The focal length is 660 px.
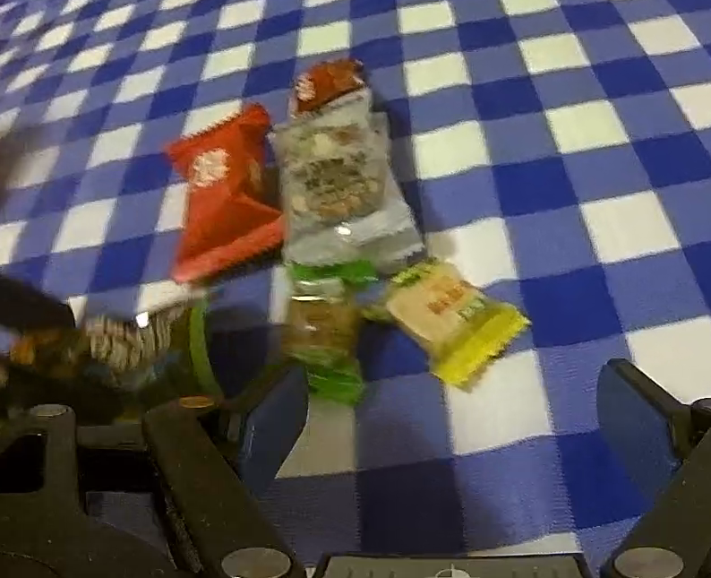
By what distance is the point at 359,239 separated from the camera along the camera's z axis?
0.216 metres

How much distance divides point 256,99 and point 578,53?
0.510 ft

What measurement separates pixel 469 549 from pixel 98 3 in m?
0.479

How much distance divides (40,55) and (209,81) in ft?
0.634

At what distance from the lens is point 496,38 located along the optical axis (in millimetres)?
302

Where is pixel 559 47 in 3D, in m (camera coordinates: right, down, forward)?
(0.093, -0.111, 0.286)

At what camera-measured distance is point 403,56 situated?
30.9 cm

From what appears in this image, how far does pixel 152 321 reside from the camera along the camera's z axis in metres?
0.207

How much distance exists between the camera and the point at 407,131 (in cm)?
27.1

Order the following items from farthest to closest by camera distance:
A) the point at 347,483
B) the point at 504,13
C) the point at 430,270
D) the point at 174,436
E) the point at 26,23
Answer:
the point at 26,23
the point at 504,13
the point at 430,270
the point at 347,483
the point at 174,436

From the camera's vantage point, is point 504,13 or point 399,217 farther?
point 504,13

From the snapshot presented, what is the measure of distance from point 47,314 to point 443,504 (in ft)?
0.457

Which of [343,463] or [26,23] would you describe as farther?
[26,23]

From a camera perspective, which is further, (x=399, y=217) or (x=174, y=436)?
(x=399, y=217)

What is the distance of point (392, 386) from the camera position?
0.650ft

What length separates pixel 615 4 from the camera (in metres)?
0.300

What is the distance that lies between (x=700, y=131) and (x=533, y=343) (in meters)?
0.117

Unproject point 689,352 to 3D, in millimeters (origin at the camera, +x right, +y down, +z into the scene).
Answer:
(96, 21, 177)

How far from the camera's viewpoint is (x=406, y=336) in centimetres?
20.8

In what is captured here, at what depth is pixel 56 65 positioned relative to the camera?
1.345 ft

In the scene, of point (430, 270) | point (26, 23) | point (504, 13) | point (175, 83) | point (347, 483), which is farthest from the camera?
point (26, 23)

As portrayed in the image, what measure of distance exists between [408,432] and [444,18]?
0.745 ft

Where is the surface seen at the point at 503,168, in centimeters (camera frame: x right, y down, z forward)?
(5.5, -4.5, 24.4)
